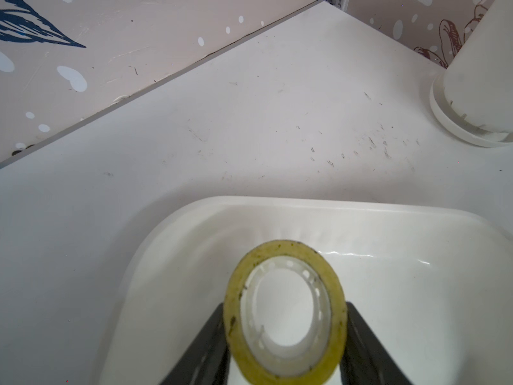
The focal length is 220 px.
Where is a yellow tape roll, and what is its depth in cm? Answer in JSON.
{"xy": [318, 372], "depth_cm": 6.9}
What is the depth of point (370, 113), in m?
0.274
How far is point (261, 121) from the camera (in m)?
0.259
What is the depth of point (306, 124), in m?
0.259
